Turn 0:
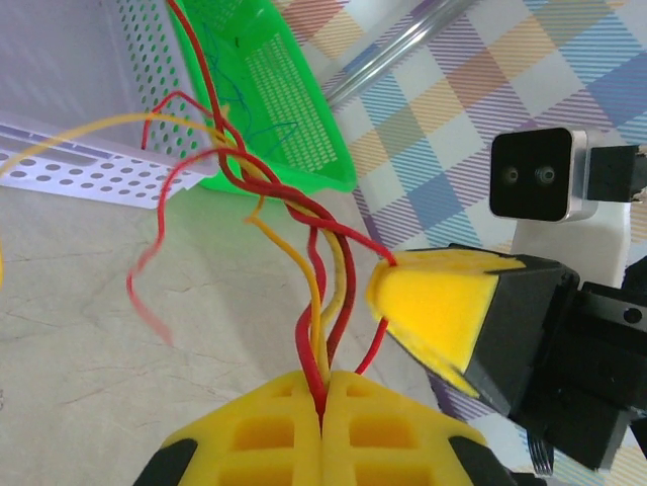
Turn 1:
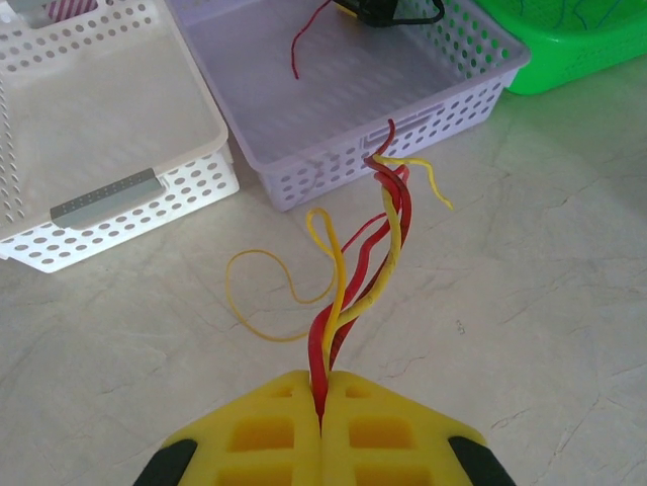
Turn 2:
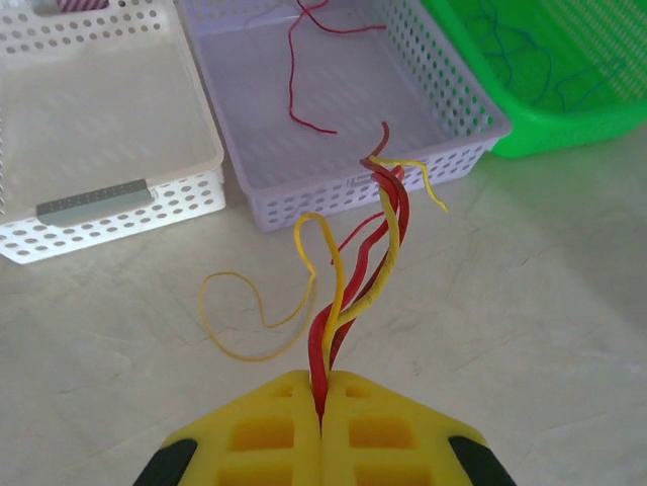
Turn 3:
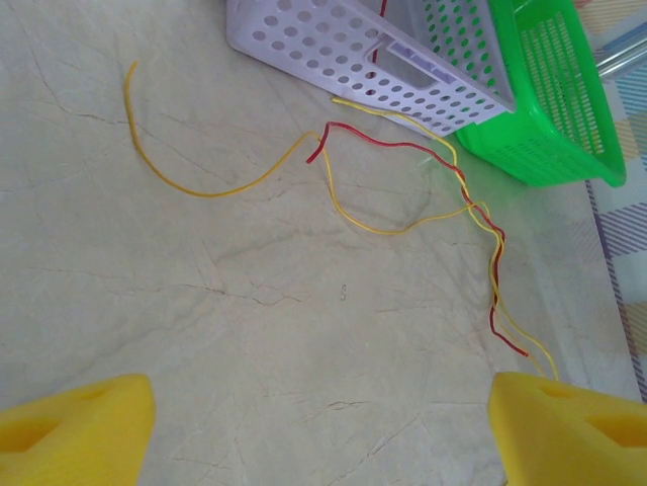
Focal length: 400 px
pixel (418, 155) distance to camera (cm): 38.3
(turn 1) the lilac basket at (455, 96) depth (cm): 31.9
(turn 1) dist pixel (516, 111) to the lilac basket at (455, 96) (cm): 12.9
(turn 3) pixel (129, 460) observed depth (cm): 8.4
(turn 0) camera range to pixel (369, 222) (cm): 86.3
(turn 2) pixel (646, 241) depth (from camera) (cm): 41.0
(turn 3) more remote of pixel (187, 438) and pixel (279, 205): pixel (279, 205)
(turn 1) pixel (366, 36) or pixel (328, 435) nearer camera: pixel (328, 435)
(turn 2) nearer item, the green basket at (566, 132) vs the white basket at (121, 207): white basket
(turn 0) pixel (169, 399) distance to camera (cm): 29.7
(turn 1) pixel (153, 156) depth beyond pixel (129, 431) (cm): 10.9
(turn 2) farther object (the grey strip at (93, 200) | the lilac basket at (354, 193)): lilac basket
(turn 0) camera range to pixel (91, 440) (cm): 24.5
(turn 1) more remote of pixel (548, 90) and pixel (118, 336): pixel (548, 90)
